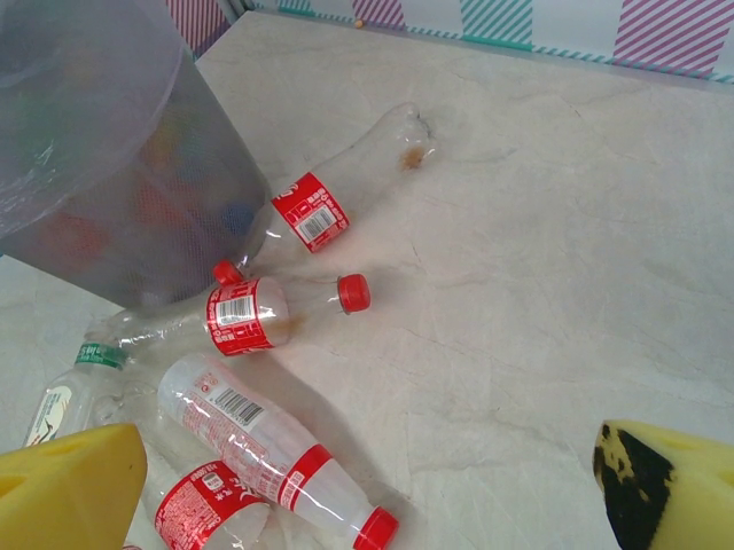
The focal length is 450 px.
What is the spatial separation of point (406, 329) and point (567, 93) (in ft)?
0.94

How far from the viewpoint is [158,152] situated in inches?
12.91

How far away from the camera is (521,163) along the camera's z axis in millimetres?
415

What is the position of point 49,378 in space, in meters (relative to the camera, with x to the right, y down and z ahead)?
(-0.329, 0.108, 0.471)

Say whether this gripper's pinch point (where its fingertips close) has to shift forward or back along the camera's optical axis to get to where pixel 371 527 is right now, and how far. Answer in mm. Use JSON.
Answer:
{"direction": "forward", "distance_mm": 189}

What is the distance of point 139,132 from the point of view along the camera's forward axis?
0.30 m

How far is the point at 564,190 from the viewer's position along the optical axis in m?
0.39

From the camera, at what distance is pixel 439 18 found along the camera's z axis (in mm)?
548

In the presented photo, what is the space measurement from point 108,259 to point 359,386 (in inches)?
8.74

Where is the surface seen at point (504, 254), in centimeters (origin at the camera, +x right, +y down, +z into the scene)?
(11.9, -1.8, 37.7)

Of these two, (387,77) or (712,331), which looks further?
(387,77)

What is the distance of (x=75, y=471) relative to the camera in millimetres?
73

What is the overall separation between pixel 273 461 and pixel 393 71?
449 mm

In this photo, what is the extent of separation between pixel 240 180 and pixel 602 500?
385 mm

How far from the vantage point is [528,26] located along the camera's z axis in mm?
485

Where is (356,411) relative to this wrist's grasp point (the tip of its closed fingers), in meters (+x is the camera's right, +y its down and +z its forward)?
(-0.006, 0.071, 0.259)

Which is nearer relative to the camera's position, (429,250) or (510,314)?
(510,314)

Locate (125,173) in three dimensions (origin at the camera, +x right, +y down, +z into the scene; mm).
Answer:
(-163, -71, 310)

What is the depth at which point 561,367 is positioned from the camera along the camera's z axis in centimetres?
32.0

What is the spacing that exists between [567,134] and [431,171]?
0.13 metres

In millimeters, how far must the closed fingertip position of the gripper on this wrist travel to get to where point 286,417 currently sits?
251

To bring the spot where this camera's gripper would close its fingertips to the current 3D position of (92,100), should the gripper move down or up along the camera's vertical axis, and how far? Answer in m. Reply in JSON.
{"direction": "up", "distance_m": 0.141}

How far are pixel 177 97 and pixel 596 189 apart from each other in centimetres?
34.4

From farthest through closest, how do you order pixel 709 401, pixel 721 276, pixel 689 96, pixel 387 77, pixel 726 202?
pixel 387 77, pixel 689 96, pixel 726 202, pixel 721 276, pixel 709 401

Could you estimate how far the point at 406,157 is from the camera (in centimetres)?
44.4

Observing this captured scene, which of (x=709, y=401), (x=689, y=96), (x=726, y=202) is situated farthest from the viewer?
(x=689, y=96)
